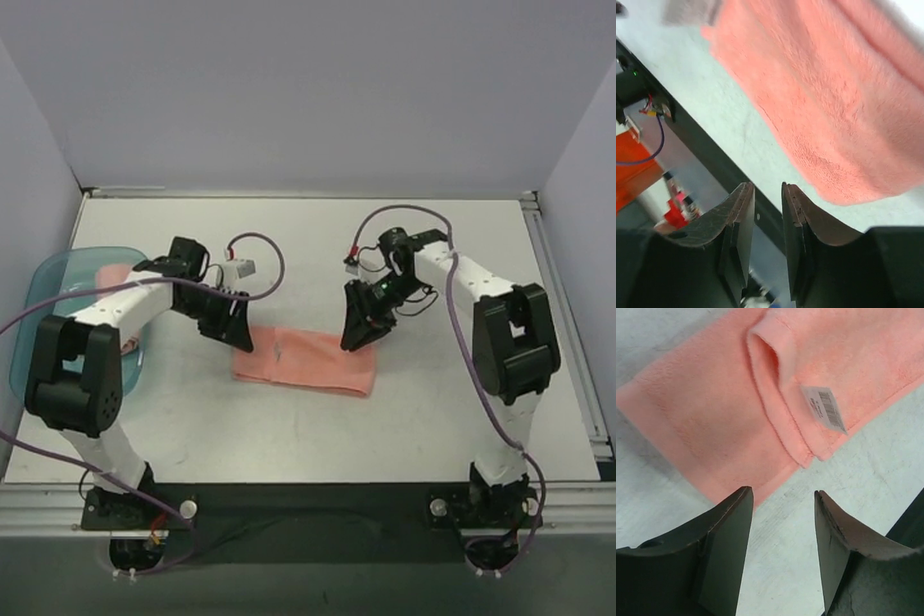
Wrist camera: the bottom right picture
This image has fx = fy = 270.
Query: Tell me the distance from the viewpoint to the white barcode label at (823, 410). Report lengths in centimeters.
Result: About 18.4 cm.
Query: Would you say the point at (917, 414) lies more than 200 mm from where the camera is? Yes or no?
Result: Yes.
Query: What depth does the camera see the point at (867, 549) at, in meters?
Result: About 0.068 m.
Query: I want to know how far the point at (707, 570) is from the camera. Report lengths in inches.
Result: About 3.0 in.
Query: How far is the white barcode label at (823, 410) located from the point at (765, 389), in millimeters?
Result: About 42 mm.
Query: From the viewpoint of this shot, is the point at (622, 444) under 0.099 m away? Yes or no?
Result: No.
